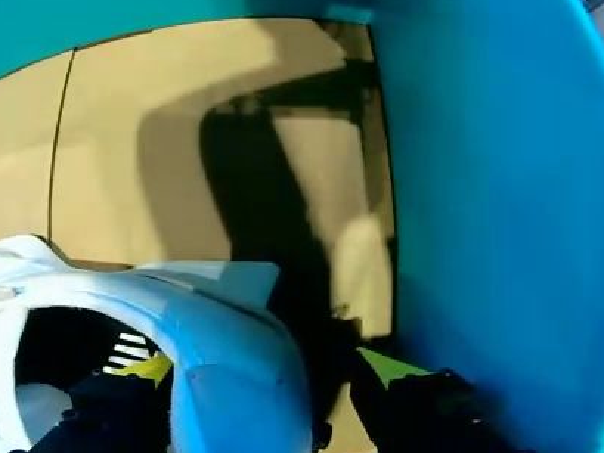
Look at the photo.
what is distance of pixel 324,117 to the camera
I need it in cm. 17.0 centimetres
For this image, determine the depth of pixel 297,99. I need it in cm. 17.0 centimetres
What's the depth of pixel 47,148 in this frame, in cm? 15.3 centimetres
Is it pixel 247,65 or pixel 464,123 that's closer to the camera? pixel 464,123
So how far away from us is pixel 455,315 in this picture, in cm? 10.6 centimetres
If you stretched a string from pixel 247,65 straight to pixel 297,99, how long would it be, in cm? 3.9 centimetres
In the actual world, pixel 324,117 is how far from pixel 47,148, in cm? 18.2 centimetres
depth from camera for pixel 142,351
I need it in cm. 11.7 centimetres
